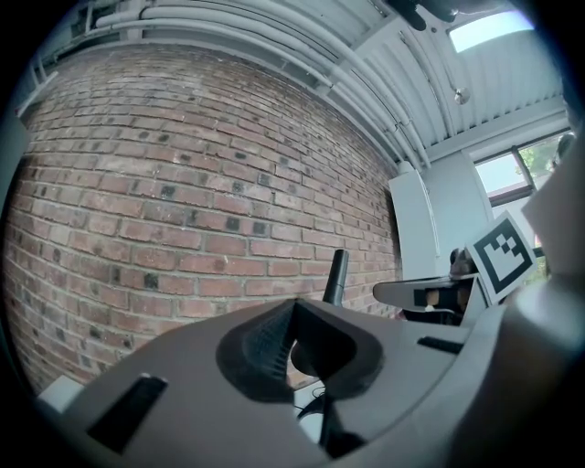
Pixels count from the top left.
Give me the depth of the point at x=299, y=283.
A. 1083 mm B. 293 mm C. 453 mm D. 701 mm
C
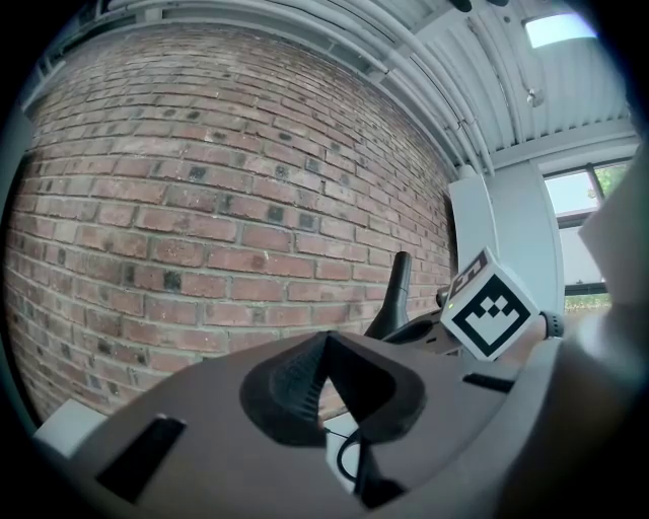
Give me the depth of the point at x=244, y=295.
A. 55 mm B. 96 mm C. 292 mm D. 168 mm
C
